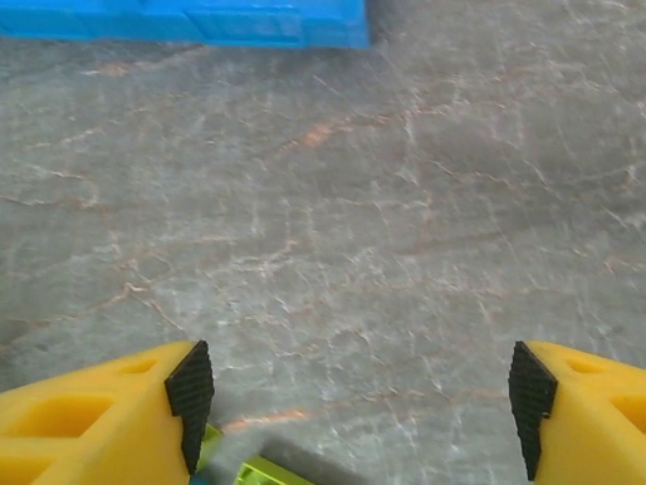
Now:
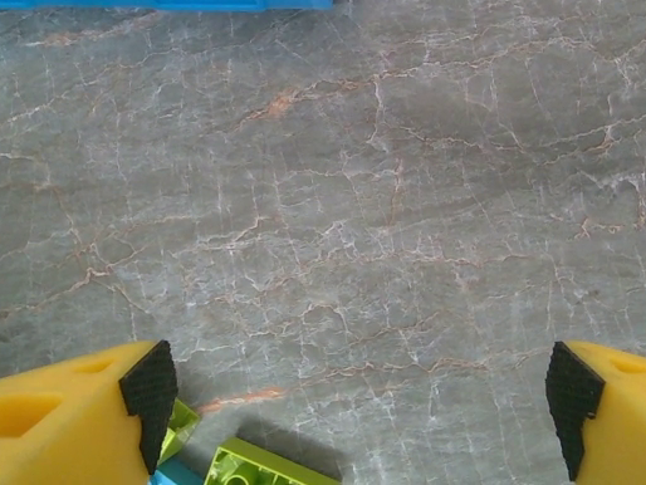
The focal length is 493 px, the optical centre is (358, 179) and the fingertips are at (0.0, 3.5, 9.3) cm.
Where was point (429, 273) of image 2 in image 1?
[454, 302]
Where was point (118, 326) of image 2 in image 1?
[152, 340]
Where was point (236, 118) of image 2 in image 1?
[274, 147]
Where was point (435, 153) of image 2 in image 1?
[462, 187]
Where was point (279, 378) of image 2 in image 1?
[304, 400]
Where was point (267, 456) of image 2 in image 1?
[289, 476]
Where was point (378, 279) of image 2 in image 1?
[404, 306]
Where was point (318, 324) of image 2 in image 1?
[344, 348]
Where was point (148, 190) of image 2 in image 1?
[188, 211]
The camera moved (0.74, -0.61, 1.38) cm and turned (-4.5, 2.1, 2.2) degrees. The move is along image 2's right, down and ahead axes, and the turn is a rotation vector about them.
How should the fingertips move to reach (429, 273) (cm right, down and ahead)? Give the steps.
Match in image 1: (454, 302)
Lens distortion: small
Without the rotation = (454, 302) rotated by (4.5, -2.1, -2.2) degrees = (438, 258)
Parallax in y = 258 - 273 = -15 px
Pixels from centre = 258 - 179 = 79 px
Depth = (focal length * move down - pixels from centre * move ahead) / parallax = (493 * (-0.61) - 79 * 1.38) / (-15) = (-300.73 - 109.02) / (-15) = -409.75 / (-15) = 27.3 cm
Right of the camera = (x - centre x) * depth / focal length = (429 - 358) * 27.3 / 493 = 3.9 cm
Down from the camera = (y - centre y) * depth / focal length = (273 - 179) * 27.3 / 493 = 5.2 cm
Offset = (right, down, depth) - fingertips = (3.9, 5.2, 27.3) - (0.0, 3.5, 9.3) = (3.9, 1.7, 18.0) cm
Between the fingers? no
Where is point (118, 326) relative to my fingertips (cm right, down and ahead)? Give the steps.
Match in image 1: (152, 340)
Lens distortion: small
Without the rotation = (152, 340) rotated by (4.5, -2.1, -2.2) degrees = (141, 308)
Parallax in x = 141 - 118 = 23 px
Pixels from centre = 141 - 358 = -217 px
Depth = (focal length * move right - pixels from centre * move ahead) / parallax = (493 * 0.74 - (-217) * 1.38) / 23 = (364.82 - (-299.46)) / 23 = 664.28 / 23 = 28.9 cm
Right of the camera: about -14.2 cm
Down from the camera: about 8.7 cm
Offset = (right, down, depth) - fingertips = (-14.2, 8.7, 28.9) - (0.0, 3.5, 9.3) = (-14.2, 5.2, 19.6) cm
Between the fingers? no
